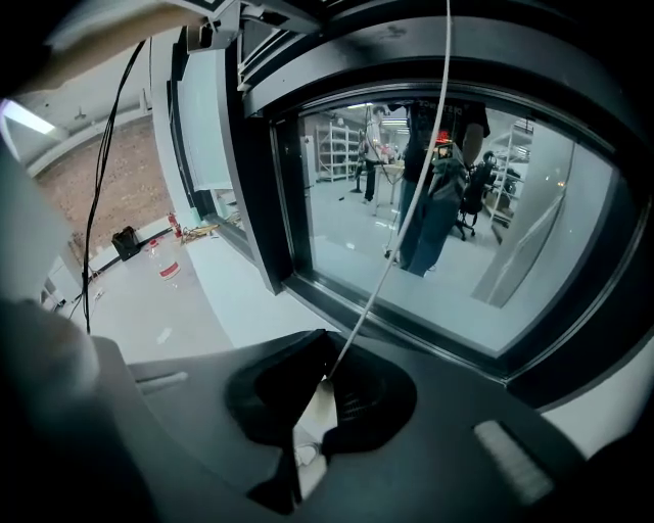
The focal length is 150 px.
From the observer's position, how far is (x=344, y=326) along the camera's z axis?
52.1 centimetres

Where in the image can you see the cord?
(392, 254)

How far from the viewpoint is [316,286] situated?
0.672 meters

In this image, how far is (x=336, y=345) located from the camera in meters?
0.097

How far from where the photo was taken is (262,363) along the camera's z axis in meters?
0.061

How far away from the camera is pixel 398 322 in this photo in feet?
1.677

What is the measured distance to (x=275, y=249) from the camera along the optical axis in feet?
2.036

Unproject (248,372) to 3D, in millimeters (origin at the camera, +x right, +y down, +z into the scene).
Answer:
(-32, 50, 53)

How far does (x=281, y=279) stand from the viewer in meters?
0.700

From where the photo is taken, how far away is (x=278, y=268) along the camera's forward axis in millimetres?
664
